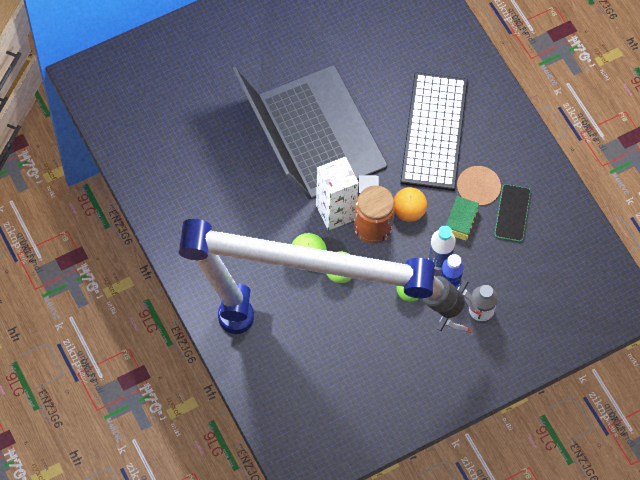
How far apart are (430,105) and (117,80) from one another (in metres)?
0.761

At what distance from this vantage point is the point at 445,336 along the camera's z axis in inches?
170.19

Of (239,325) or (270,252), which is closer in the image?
(270,252)

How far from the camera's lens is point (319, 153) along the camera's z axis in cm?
449.7

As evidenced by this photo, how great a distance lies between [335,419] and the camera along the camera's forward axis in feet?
13.894

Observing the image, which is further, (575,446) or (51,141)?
(51,141)

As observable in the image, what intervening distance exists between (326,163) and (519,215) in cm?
47.2

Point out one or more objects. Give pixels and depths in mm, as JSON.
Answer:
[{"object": "phone", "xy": [512, 213], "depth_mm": 4446}, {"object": "sponge", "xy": [462, 217], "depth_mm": 4406}]

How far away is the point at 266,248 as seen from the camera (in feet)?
12.962

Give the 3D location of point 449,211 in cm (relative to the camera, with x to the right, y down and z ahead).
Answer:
(30.5, -6.7, 445.4)

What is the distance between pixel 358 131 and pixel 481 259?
0.434 metres

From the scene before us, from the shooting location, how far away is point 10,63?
4.675 m

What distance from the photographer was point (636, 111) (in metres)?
5.319

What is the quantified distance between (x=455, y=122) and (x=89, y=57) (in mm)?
905

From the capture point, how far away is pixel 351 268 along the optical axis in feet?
13.046

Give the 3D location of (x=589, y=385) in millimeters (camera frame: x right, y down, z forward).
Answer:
(710, 383, 4976)

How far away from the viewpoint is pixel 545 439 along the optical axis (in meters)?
4.912
